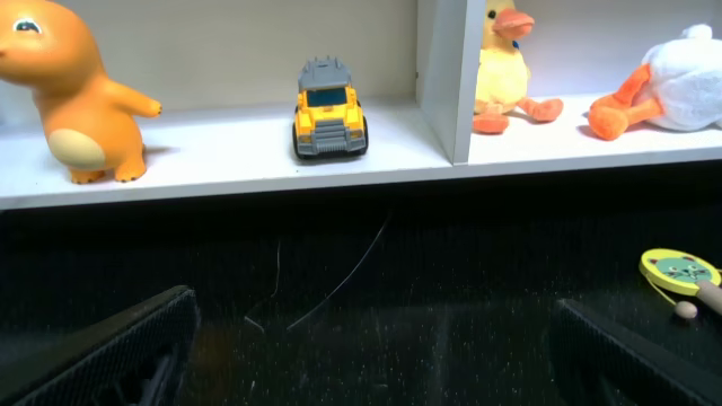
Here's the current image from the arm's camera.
<question>To line the round orange toy up horizontally with the toy truck in the image, which way should it slide, right or left?</question>
<answer>Right</answer>
<question>Nudge the toy truck a little leftward in the picture: are the round orange toy and the toy truck then closer together or further apart?</question>
<answer>Closer together</answer>
